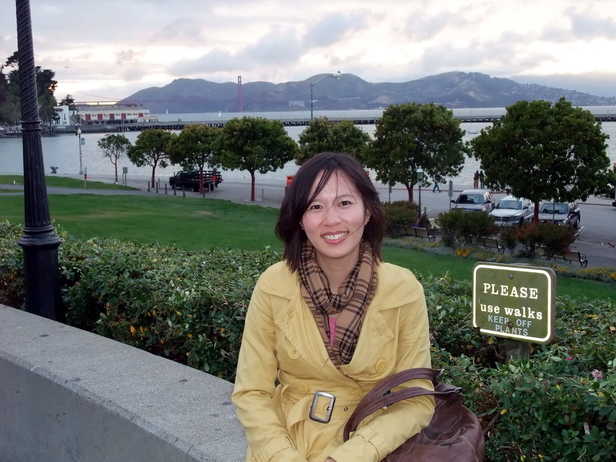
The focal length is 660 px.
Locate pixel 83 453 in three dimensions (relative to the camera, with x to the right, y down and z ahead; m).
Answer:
(-1.13, 1.12, 3.34)

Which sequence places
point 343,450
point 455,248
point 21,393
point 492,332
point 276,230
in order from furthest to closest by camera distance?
point 455,248, point 21,393, point 492,332, point 276,230, point 343,450

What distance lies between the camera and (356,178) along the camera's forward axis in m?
2.33

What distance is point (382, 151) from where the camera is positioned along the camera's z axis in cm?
3625

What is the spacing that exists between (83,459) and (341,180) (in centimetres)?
210

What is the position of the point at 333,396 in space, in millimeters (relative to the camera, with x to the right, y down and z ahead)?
(85, 547, 2199)

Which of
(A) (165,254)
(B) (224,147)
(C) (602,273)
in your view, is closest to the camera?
(A) (165,254)

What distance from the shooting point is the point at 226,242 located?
21328 mm

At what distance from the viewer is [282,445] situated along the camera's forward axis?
83.3 inches

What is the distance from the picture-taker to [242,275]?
4824 millimetres

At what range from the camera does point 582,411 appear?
2.34 m

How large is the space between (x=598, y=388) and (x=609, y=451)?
0.21 metres

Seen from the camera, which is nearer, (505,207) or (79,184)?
(505,207)

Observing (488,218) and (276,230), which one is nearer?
(276,230)

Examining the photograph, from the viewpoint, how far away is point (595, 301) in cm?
429

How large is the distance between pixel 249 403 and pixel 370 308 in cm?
52

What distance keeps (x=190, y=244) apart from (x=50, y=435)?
16.9 meters

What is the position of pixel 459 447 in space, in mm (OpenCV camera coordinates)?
(462, 663, 2029)

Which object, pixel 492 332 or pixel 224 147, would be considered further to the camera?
pixel 224 147

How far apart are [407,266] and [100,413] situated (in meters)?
16.2

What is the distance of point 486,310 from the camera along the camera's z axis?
10.0 ft

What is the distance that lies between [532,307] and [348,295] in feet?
3.59

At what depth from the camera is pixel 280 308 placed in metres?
2.25
